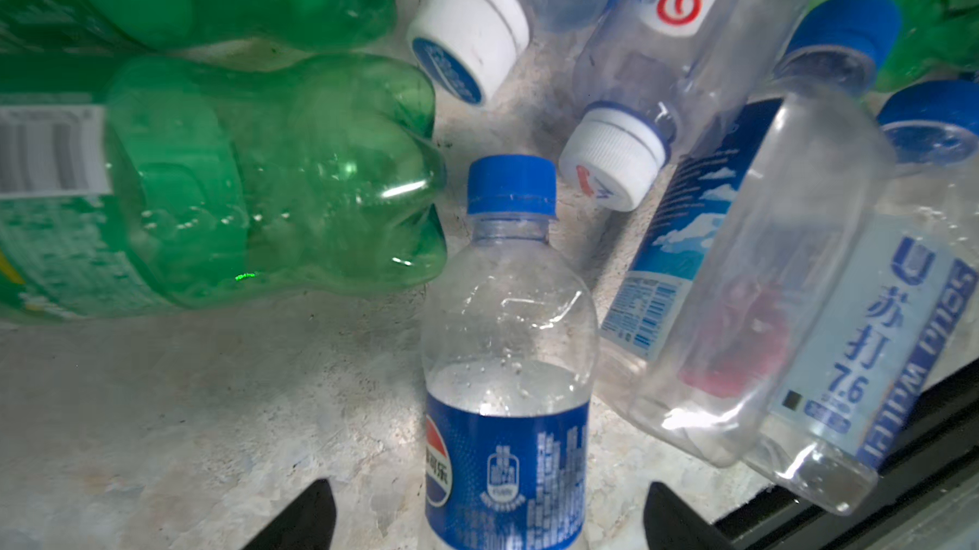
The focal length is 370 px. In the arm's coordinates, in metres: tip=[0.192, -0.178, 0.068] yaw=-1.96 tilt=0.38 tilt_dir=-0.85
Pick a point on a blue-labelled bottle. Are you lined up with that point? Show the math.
Blue-labelled bottle: pixel (765, 207)
Going straight down, the gripper lands at: (479, 476)
Error right in the picture ≈ 0.094 m
Error up in the picture ≈ 0.072 m
Picture right, in the arm's axes = (cos(yaw), sin(yaw)) = (cos(-1.96), sin(-1.96)) = (-0.379, -0.925)
Picture up, in the arm's axes = (-sin(yaw), cos(yaw)) = (0.925, -0.379)
Move = error right × picture right + error up × picture up = 0.094 × (-0.379, -0.925) + 0.072 × (0.925, -0.379) = (0.031, -0.114) m
Goal = tip + move = (0.192, -0.178) + (0.031, -0.114) = (0.223, -0.292) m
Length of the move = √(0.031² + (-0.114)²) = 0.118 m
Lined up (within 0.02 m)? 0.118 ≥ 0.02, so no
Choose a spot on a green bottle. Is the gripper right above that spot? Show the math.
Green bottle: pixel (175, 182)
Going straight down, the gripper lands at: (479, 476)
Error right in the picture ≈ -0.066 m
Error up in the picture ≈ 0.074 m
Picture right, in the arm's axes = (cos(yaw), sin(yaw)) = (cos(-1.96), sin(-1.96)) = (-0.379, -0.925)
Picture up, in the arm's axes = (-sin(yaw), cos(yaw)) = (0.925, -0.379)
Move = error right × picture right + error up × picture up = -0.066 × (-0.379, -0.925) + 0.074 × (0.925, -0.379) = (0.093, 0.033) m
Goal = tip + move = (0.192, -0.178) + (0.093, 0.033) = (0.285, -0.145) m
Length of the move = √(0.093² + 0.033²) = 0.099 m
Lined up (within 0.02 m)? 0.099 ≥ 0.02, so no
